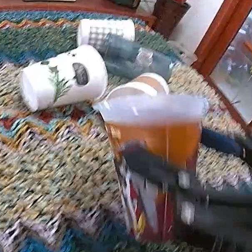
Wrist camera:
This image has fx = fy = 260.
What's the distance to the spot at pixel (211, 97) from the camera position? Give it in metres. 0.490
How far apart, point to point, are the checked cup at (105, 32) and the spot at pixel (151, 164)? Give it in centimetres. 30.2
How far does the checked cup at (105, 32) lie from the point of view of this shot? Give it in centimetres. 39.7
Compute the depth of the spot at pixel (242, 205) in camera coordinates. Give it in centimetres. 12.5
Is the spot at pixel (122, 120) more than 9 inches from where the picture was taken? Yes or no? no
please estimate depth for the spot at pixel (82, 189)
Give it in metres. 0.241
